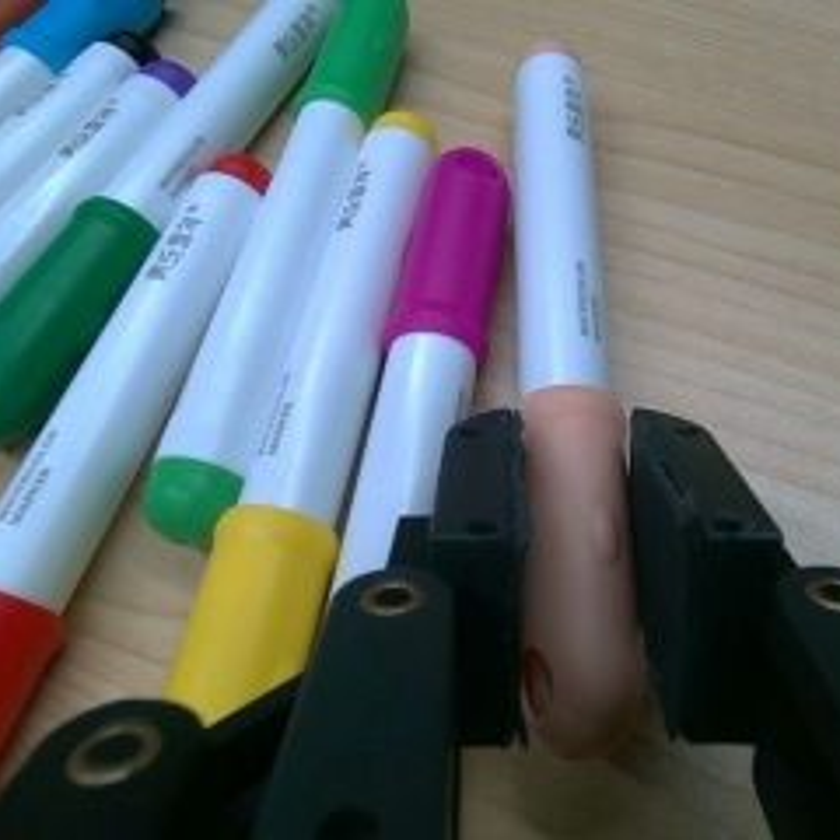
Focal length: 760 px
**Question:** In a right-to-left scan of the image, is the outermost white marker at (558, 246) met before or after the midpoint?
A: before
B: after
**Answer:** A

**Question:** After a left-right mirror of this image, would the outermost white marker at (558, 246) sit in the right or left half?
A: left
B: right
**Answer:** A

